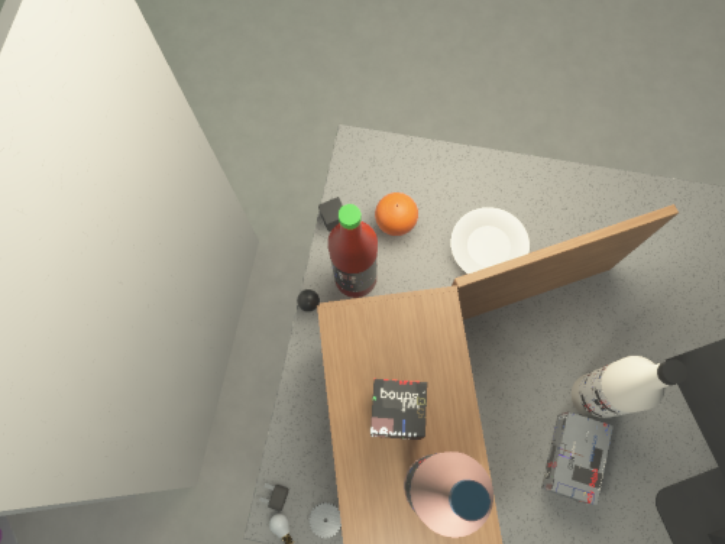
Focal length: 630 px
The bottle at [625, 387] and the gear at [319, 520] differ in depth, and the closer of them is the bottle.
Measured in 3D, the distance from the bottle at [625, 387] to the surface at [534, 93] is 159.3 cm.
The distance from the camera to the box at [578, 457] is 98.2 cm.
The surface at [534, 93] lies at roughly 223.1 cm from the camera.
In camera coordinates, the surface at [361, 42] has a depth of 230.5 cm.
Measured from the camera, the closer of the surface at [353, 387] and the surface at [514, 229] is the surface at [353, 387].
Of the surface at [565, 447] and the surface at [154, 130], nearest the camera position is the surface at [565, 447].
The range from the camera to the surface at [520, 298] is 109.7 cm.
